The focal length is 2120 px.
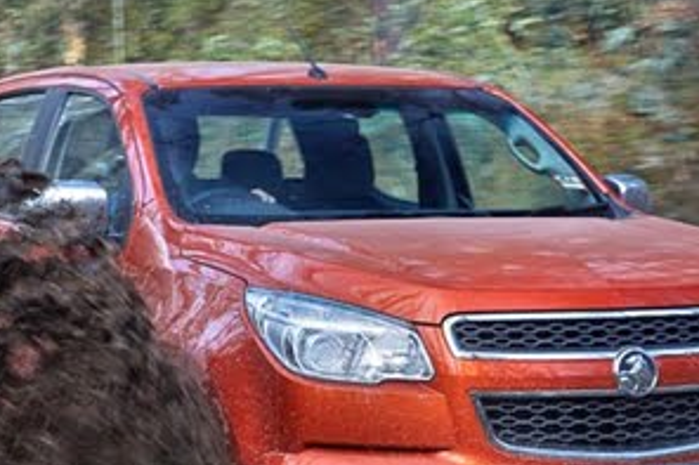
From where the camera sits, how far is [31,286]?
20.2 ft

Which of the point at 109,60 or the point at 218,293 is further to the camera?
the point at 109,60

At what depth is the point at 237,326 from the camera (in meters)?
5.57

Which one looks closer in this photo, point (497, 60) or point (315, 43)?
point (497, 60)

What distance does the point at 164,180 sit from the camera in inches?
248

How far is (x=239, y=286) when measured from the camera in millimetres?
5639

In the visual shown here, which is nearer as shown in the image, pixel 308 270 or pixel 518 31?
pixel 308 270

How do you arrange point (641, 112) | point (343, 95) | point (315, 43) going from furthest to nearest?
point (315, 43) > point (641, 112) > point (343, 95)

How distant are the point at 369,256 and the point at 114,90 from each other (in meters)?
1.39

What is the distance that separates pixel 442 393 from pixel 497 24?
883cm

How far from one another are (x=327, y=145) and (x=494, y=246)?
1.06 meters

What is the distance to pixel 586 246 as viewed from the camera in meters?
5.94

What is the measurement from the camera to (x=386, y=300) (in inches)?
215

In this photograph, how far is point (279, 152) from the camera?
666 centimetres

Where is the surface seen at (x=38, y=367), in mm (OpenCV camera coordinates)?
(-909, 393, 6175)

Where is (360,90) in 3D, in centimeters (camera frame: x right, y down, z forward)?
(4, -47, 706)

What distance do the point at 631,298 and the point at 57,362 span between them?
1703mm

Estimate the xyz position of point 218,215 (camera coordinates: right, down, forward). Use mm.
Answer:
(-385, -49, 6231)

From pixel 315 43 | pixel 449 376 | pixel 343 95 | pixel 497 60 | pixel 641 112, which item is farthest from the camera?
pixel 315 43

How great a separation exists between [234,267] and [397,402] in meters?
0.65

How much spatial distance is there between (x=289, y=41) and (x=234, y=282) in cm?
1092

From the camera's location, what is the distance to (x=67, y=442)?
6086 mm

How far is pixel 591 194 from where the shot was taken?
23.0 feet
